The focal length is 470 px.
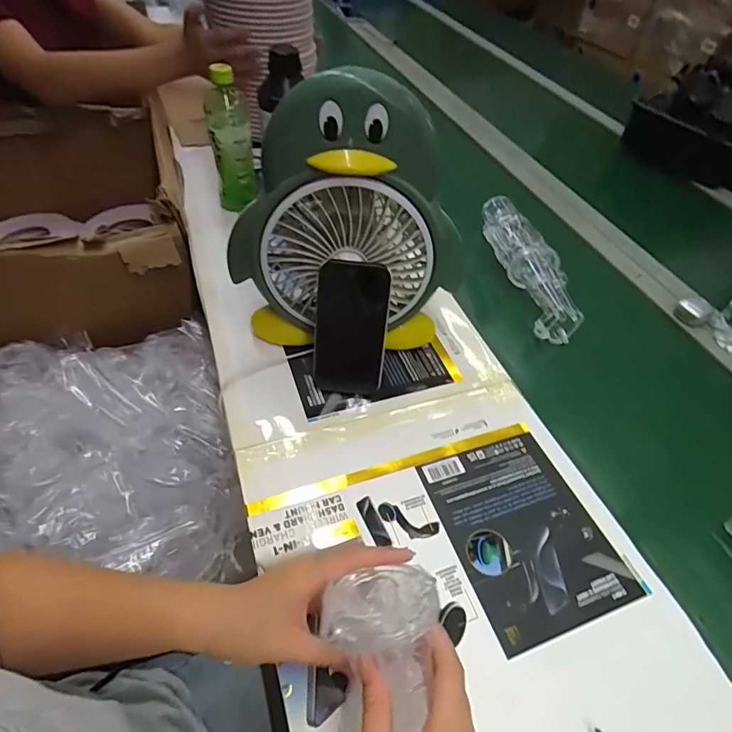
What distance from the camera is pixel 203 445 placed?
0.608 metres

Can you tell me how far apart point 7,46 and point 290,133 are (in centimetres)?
78.5

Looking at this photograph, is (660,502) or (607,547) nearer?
(607,547)

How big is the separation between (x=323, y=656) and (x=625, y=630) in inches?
10.14

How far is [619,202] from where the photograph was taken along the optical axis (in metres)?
1.203

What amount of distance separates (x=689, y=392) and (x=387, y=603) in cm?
71.2

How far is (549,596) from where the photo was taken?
1.345ft

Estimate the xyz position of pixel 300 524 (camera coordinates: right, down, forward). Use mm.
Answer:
(-62, 149, 441)

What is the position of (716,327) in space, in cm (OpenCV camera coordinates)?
(49.9, -5.5, 66.6)

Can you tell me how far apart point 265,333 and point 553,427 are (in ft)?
1.916

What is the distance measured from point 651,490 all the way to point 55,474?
35.68 inches

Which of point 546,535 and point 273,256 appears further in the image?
point 273,256

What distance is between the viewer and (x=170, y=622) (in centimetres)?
33.4

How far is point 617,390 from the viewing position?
82.4cm

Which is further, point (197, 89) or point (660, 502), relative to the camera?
point (197, 89)

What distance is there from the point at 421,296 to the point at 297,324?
15.3 cm

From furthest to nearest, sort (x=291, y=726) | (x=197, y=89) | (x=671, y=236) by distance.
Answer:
(x=671, y=236) > (x=197, y=89) > (x=291, y=726)

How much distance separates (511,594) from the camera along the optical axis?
410 mm

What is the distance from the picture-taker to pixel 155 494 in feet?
1.820

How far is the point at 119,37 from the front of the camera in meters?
1.046

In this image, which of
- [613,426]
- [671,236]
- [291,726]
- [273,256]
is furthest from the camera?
[671,236]

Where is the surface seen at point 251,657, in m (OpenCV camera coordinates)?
(-0.081, 0.204, 0.329)

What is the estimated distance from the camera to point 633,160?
3.569 ft
